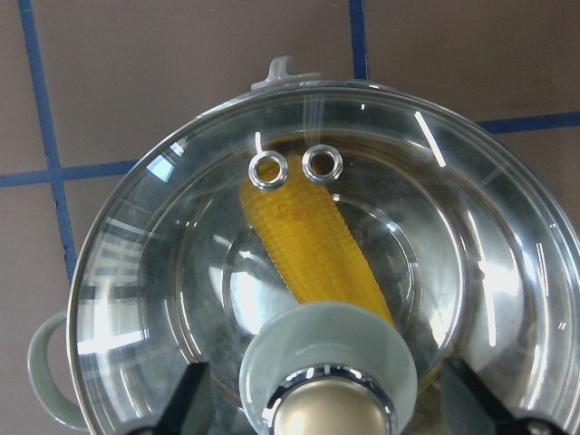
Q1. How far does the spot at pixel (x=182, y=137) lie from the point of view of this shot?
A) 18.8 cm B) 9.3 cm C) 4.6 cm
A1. A) 18.8 cm

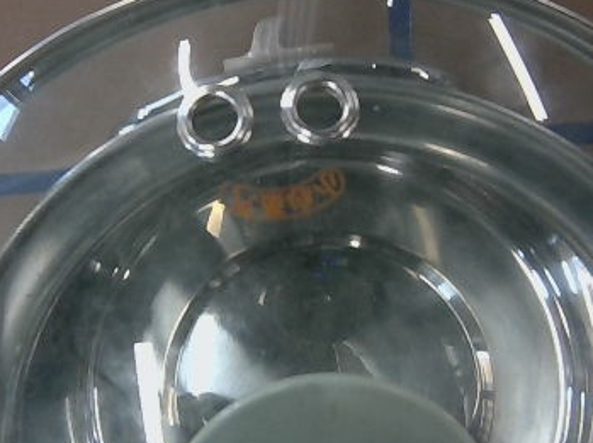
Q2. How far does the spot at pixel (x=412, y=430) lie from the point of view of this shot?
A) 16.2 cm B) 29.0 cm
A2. A) 16.2 cm

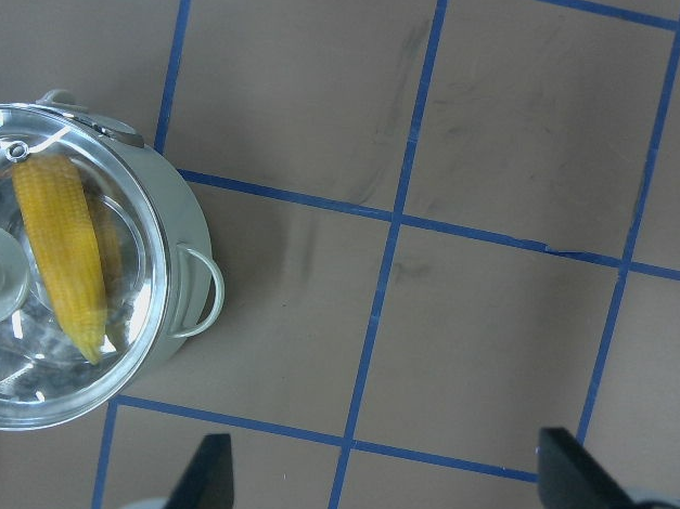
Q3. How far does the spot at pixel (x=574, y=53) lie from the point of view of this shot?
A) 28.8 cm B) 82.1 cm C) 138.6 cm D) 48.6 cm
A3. D) 48.6 cm

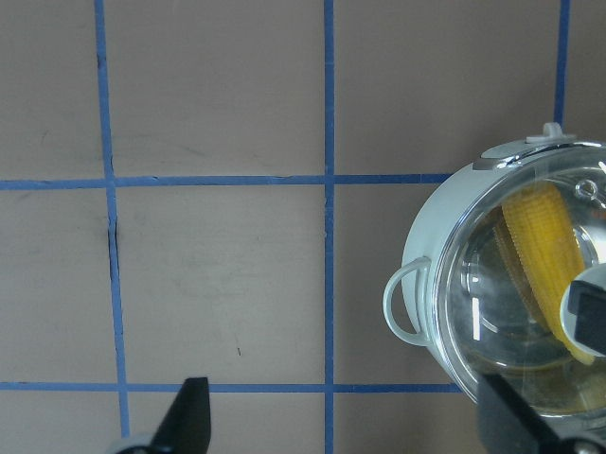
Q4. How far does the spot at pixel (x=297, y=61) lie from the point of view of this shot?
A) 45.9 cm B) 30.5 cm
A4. A) 45.9 cm

